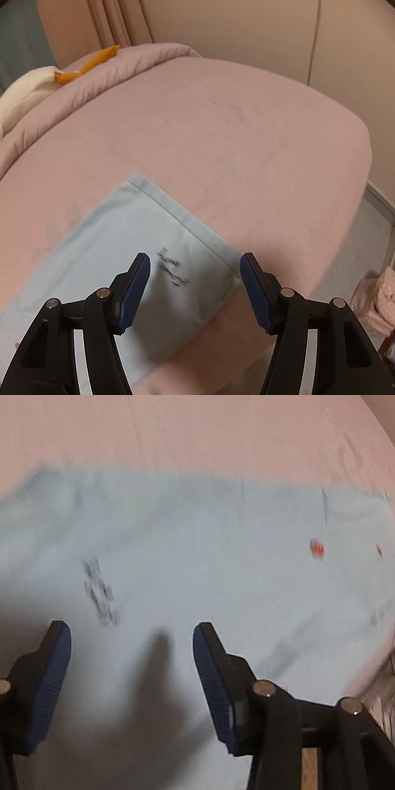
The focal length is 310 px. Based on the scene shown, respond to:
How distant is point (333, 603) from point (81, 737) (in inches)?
8.24

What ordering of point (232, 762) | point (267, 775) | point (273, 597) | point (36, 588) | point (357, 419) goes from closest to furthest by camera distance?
1. point (267, 775)
2. point (36, 588)
3. point (232, 762)
4. point (273, 597)
5. point (357, 419)

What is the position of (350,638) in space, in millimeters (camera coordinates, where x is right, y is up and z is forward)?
(128, -41, 229)

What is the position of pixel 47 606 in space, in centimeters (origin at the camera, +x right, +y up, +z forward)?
(-6.7, -0.8, 12.8)

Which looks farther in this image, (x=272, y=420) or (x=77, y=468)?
(x=272, y=420)

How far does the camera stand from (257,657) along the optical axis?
18.7 cm

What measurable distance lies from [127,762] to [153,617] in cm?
7.6

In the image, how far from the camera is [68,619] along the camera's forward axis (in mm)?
132

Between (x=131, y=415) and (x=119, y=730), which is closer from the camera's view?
(x=119, y=730)

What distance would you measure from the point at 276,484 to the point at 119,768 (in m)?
0.243

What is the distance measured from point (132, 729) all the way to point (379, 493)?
19.32 inches

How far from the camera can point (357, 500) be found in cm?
34.8

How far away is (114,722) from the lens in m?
0.131

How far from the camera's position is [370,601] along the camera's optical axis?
284 mm

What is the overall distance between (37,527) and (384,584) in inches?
14.30

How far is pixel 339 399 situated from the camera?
528 millimetres

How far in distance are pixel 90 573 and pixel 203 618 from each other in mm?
68

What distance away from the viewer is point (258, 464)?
0.834 feet

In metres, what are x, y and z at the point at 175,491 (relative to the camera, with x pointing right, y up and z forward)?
(-0.013, 0.064, 0.185)

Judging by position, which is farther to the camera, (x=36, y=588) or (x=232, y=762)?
(x=232, y=762)

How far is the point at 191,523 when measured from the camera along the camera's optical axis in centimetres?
18.7

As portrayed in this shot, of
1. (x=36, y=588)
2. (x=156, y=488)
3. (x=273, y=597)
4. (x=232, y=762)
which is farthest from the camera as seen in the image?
(x=273, y=597)

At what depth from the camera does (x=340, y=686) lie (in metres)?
0.217
